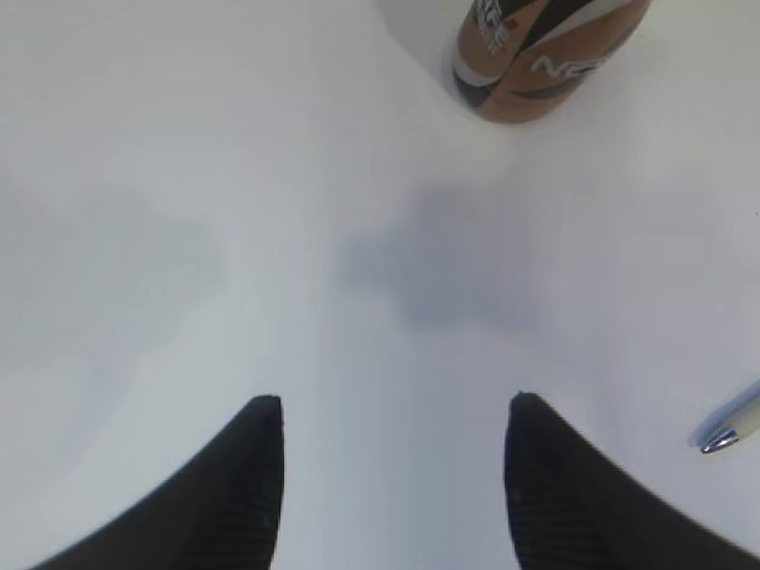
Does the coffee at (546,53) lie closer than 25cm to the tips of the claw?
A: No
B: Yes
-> B
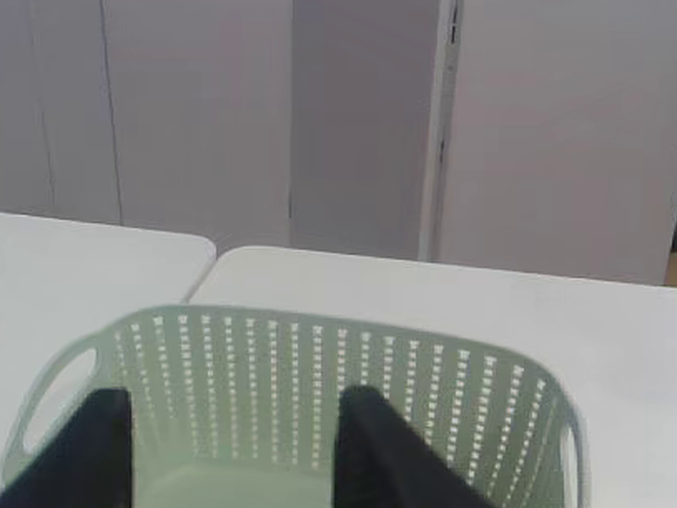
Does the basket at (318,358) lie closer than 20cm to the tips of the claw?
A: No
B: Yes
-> A
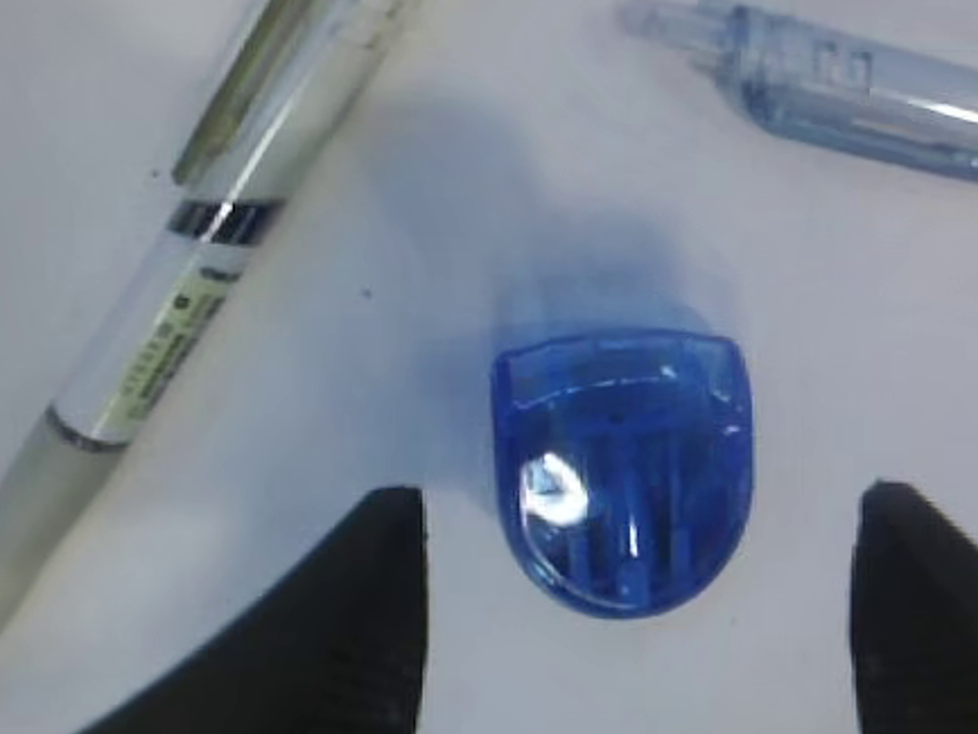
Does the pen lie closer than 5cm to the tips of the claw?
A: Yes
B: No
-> B
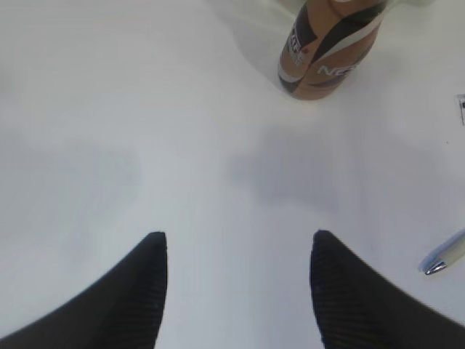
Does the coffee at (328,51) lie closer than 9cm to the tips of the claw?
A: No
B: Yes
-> A
